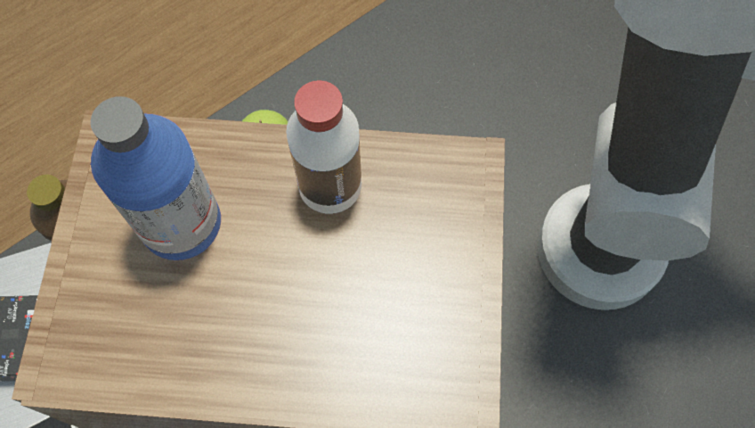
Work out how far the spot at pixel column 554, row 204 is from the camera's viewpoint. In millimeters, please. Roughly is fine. 805 millimeters
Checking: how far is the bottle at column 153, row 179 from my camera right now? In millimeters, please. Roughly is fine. 478 millimeters
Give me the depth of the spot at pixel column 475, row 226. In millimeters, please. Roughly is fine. 592 millimeters
